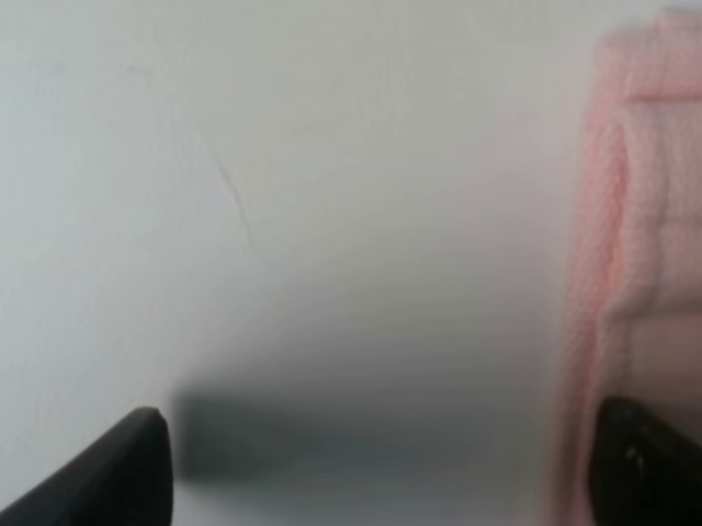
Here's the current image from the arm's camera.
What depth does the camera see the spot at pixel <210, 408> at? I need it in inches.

It's about 5.0 in away.

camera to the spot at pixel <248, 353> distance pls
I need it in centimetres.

It's 12.5 cm away.

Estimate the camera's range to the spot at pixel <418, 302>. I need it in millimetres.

About 122 mm from the camera.

